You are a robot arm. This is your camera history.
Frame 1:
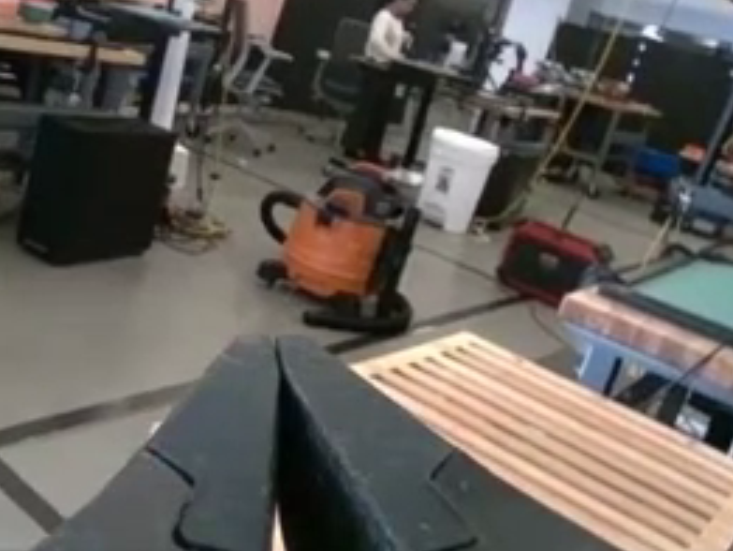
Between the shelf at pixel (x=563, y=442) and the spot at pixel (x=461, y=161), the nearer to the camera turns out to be the shelf at pixel (x=563, y=442).
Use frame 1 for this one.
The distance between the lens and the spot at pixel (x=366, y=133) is 5.5 meters.
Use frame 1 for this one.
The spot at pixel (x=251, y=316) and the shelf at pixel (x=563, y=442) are 3.2 meters apart.
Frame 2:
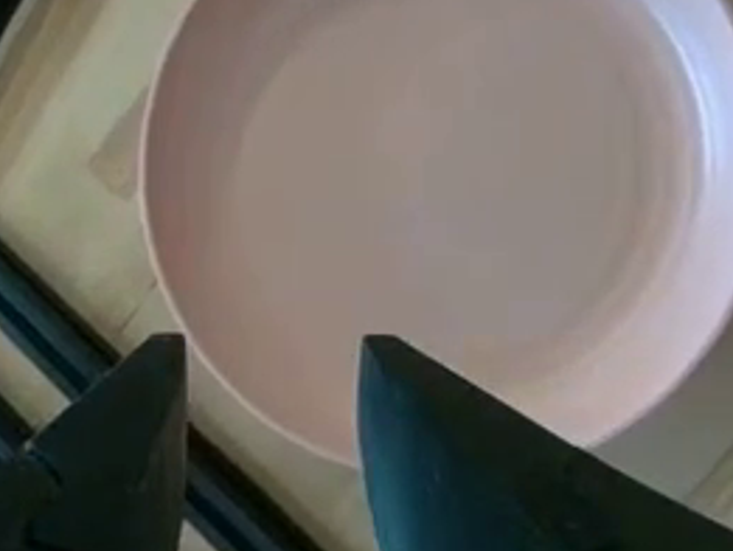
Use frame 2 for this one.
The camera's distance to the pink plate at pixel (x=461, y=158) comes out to 0.3 meters.
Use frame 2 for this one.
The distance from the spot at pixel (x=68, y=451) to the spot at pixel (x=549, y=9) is 0.3 meters.
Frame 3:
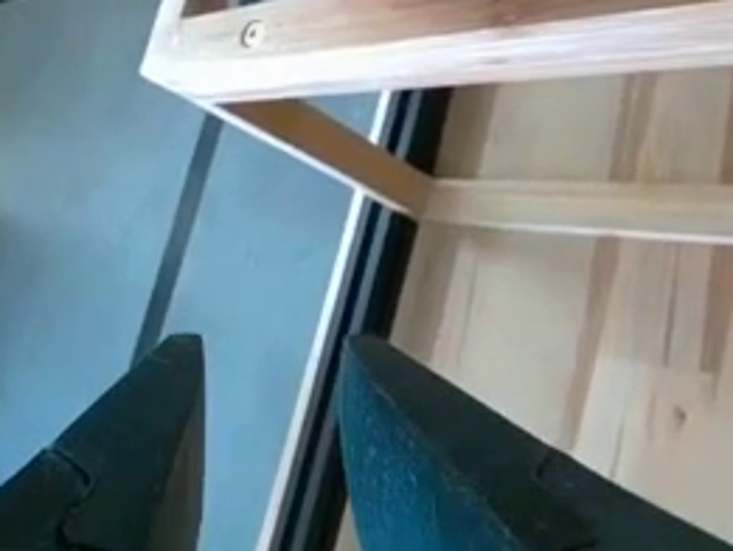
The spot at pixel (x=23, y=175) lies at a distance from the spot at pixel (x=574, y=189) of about 2.5 meters.
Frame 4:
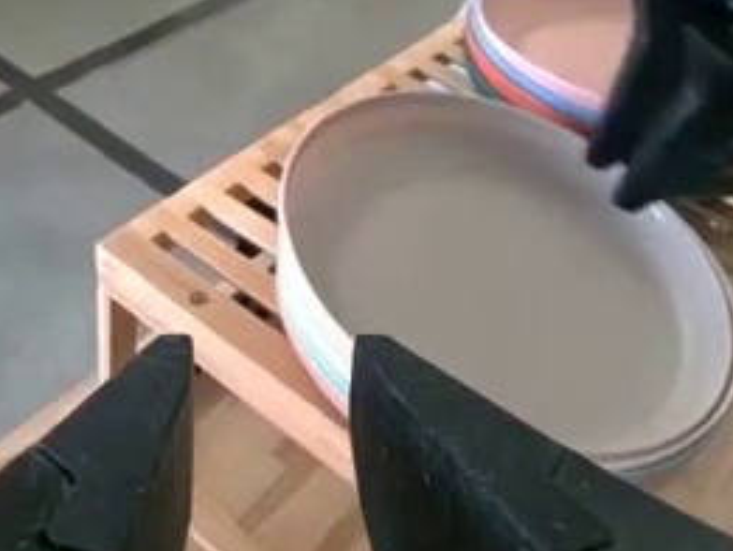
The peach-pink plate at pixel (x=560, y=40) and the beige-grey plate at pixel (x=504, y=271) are 0.2 meters apart.
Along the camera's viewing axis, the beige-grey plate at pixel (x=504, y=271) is 0.4 meters out.
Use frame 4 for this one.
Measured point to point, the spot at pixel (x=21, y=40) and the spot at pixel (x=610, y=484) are 2.6 meters apart.
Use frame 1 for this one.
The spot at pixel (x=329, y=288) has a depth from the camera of 4.0 meters.
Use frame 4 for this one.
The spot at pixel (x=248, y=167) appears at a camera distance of 0.5 meters.
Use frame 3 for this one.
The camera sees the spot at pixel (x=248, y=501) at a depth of 1.6 meters.
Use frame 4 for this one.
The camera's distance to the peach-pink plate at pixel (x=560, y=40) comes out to 0.5 meters.
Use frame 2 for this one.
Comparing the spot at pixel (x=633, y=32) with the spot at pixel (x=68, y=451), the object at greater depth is the spot at pixel (x=633, y=32).
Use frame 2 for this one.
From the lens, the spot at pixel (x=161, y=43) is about 0.3 meters away.
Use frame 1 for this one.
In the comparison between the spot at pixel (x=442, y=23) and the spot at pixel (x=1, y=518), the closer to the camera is the spot at pixel (x=1, y=518).
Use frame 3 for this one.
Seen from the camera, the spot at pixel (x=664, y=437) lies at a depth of 0.3 meters.
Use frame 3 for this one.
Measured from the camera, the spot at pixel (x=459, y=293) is 0.4 meters away.
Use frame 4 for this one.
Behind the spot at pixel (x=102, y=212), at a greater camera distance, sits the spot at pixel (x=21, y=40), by 0.4 meters.
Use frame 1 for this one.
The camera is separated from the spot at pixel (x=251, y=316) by 3.8 meters.
